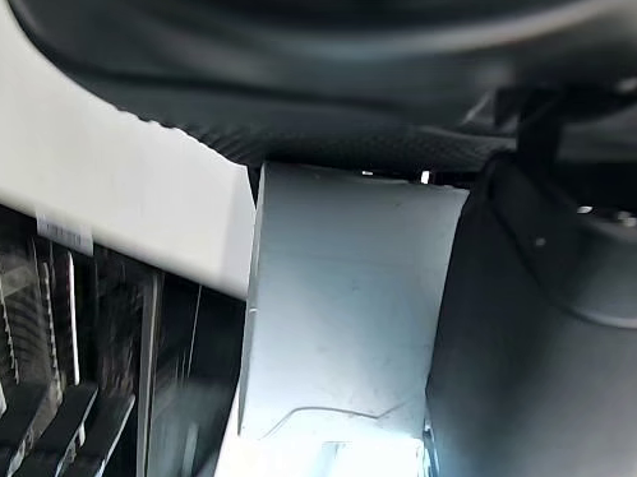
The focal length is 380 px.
From where this photo was taken, how far away is point x=465, y=466 in centimeters? A rough figure will do.
=> roughly 6 cm
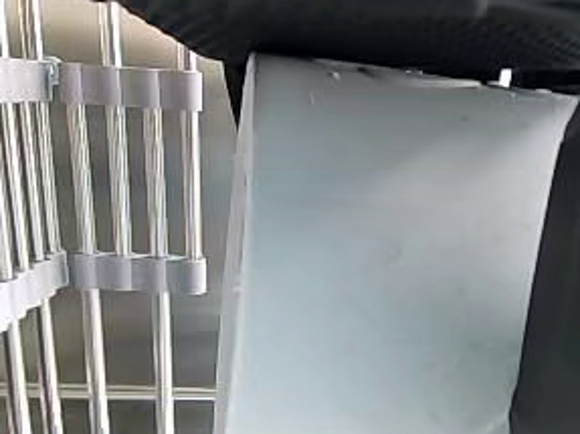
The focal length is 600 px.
From where this photo was taken, how far away is point x=360, y=245 in centimeters? A rough figure will do.
=> roughly 8 cm
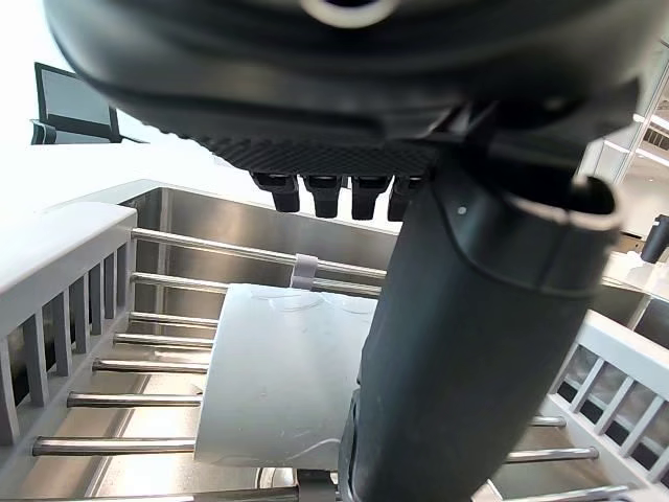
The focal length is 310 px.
From where this photo was taken, how far away is point x=398, y=484 in centimeters? A rough figure will do.
=> roughly 7 cm
